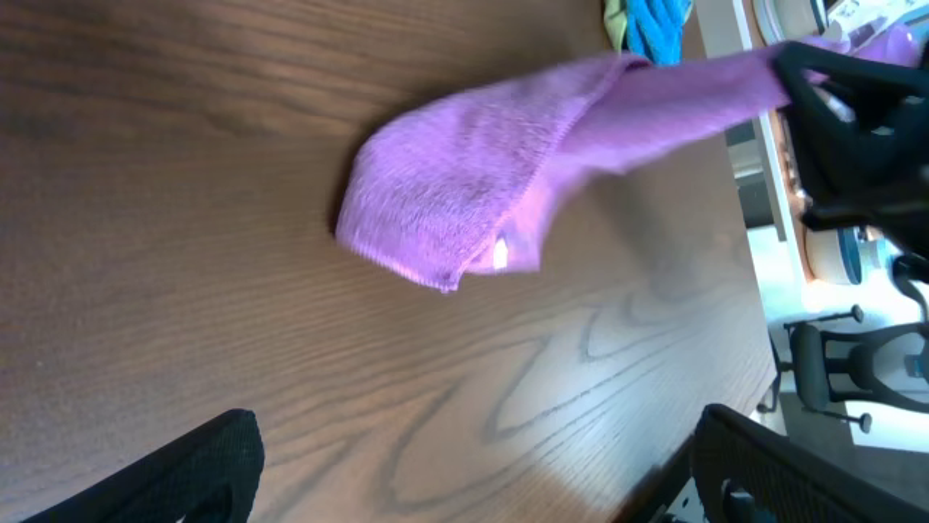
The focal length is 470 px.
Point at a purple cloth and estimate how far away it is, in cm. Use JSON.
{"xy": [469, 172], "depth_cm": 28.0}
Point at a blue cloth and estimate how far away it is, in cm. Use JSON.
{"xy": [656, 41], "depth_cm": 56.3}
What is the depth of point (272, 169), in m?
0.263
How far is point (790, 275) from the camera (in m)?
1.054
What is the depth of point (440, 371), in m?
0.325
